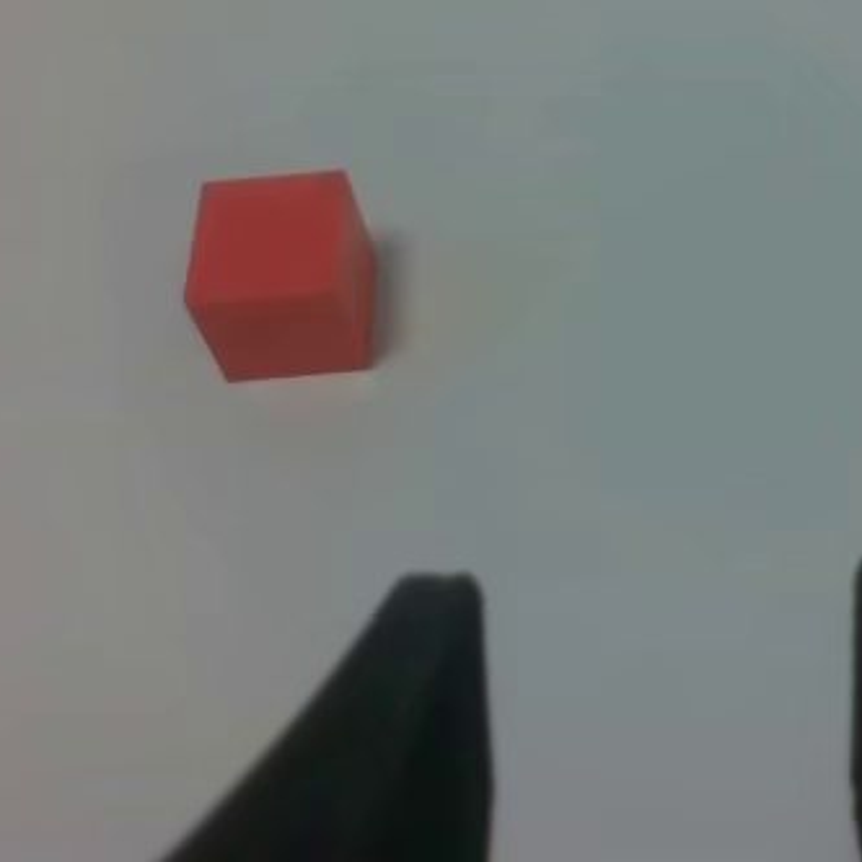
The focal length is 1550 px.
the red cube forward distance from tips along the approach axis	25 cm
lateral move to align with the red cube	8 cm left
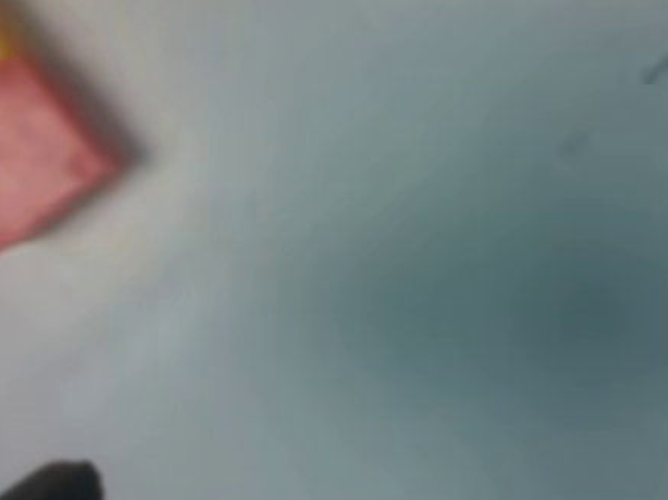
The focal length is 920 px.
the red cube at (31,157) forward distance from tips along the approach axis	15 cm
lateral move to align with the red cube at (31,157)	12 cm left
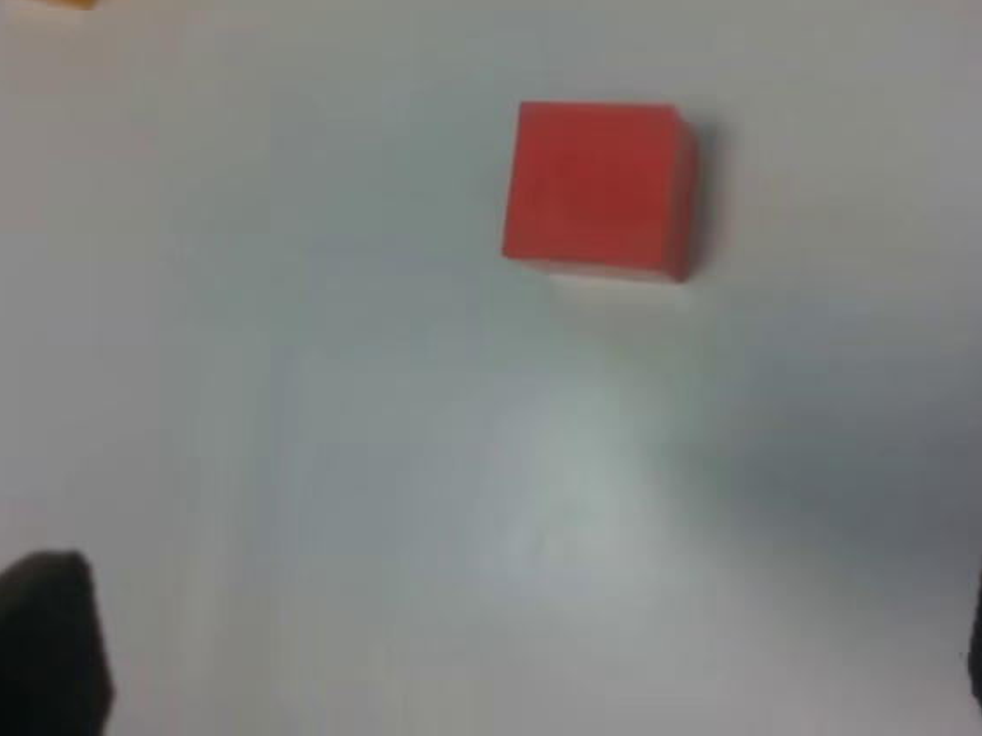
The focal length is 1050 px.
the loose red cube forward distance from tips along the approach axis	15 cm
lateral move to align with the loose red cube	2 cm right
